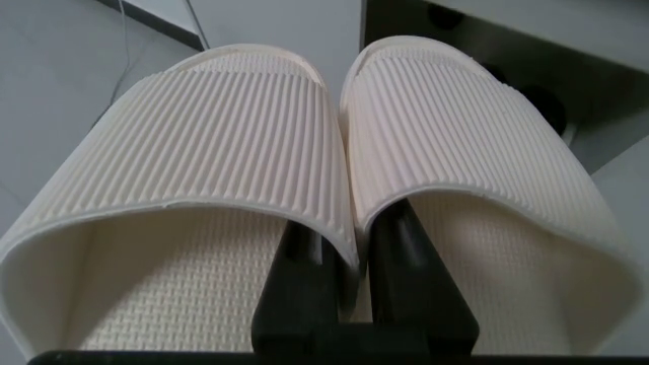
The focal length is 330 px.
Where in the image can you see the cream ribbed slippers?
(224, 132)

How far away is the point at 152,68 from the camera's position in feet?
3.567

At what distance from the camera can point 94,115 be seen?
1.099m
